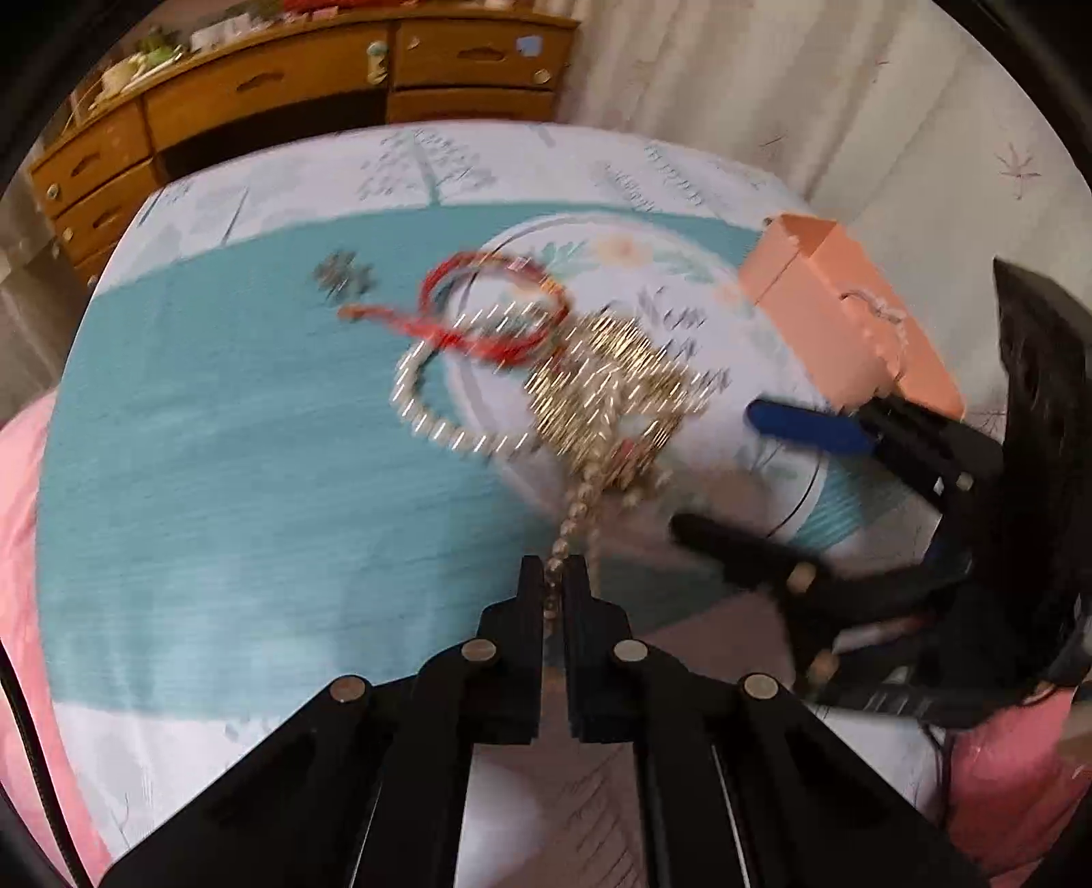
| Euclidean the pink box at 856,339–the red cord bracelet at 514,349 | 0.18 m |
